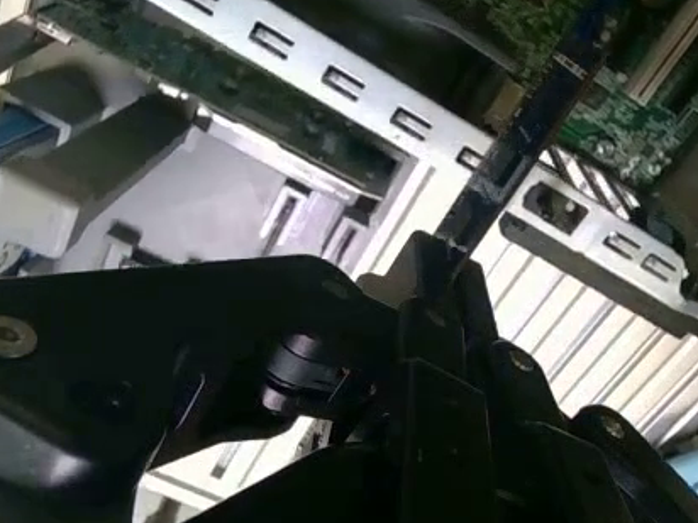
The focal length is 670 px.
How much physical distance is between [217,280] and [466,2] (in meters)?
0.267

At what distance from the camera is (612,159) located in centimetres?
34.8

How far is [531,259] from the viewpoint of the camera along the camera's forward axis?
0.393 meters

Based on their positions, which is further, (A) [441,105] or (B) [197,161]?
(B) [197,161]

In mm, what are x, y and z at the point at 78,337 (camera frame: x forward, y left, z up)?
(80, 31, -9)

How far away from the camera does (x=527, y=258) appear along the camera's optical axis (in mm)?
392

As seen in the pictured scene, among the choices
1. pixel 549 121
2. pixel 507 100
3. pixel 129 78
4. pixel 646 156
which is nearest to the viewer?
pixel 549 121

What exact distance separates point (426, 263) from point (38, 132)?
263mm

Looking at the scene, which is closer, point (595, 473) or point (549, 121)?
point (595, 473)

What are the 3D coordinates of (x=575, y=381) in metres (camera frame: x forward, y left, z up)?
(0.428, -0.150, -0.080)

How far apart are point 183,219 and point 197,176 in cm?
2.8

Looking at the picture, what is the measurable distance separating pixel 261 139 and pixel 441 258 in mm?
169

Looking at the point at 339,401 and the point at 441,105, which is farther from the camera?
the point at 441,105

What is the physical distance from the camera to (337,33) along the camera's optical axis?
0.200m

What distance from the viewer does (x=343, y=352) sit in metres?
0.104

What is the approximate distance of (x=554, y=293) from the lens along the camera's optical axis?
1.315ft

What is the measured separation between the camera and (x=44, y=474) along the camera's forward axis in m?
0.068

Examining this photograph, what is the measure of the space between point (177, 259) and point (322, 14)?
243mm

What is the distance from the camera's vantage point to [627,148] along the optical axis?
0.344m

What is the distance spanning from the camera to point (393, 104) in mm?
191

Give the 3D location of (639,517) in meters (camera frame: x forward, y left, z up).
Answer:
(0.096, -0.044, -0.039)

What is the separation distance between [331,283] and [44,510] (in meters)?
0.058

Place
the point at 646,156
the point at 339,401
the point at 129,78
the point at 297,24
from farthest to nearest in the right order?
the point at 129,78 → the point at 646,156 → the point at 297,24 → the point at 339,401
